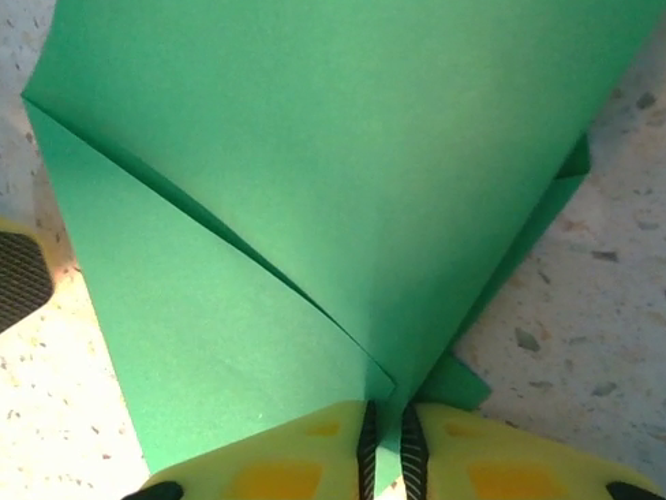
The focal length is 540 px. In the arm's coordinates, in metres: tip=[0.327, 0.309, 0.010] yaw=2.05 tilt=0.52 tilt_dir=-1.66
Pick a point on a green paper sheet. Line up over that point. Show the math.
Green paper sheet: at (356, 82)
Where the gripper would land: (392, 426)
Offset right in the image ≈ -0.004 m
Offset up in the image ≈ 0.058 m
Image right, in the arm's axes = (cos(yaw), sin(yaw)) = (cos(2.05), sin(2.05)) = (-0.461, 0.887)
Image up, in the arm's axes = (-sin(yaw), cos(yaw)) = (-0.887, -0.461)
Move = offset right · image right + offset up · image up = -0.004 · (-0.461, 0.887) + 0.058 · (-0.887, -0.461) = (-0.050, -0.030) m
New position = tip + move = (0.327, 0.309) + (-0.050, -0.030) = (0.277, 0.279) m
Length of the move = √((-0.050)² + (-0.030)²) = 0.058 m
Lined up before the move (within 0.02 m)? 0.058 ≥ 0.02, so no
